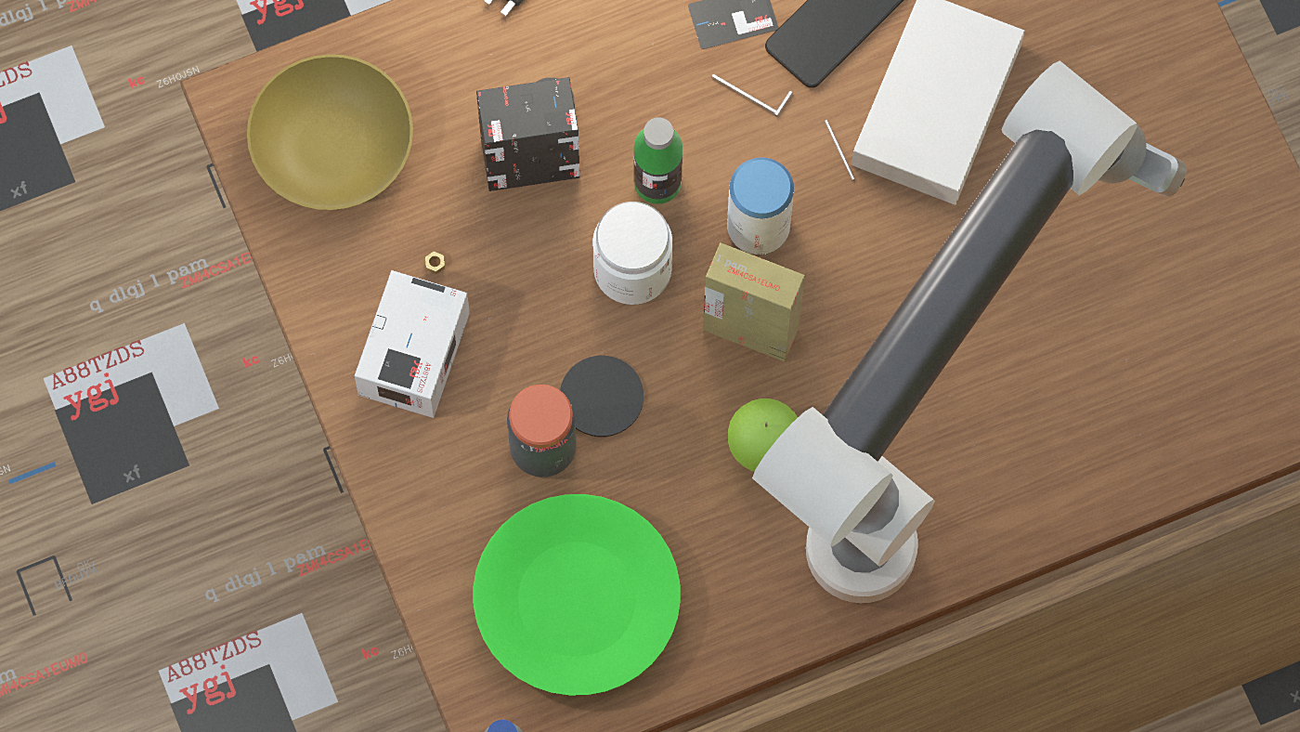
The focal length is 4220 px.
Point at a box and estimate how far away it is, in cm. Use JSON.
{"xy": [752, 302], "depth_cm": 423.8}
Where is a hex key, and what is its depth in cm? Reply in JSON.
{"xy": [753, 98], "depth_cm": 446.0}
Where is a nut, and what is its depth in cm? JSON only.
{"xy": [437, 267], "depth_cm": 439.6}
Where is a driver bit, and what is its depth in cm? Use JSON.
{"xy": [839, 150], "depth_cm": 444.4}
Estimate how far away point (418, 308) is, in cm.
432.1
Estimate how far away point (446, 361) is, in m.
4.324
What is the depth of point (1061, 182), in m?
3.902
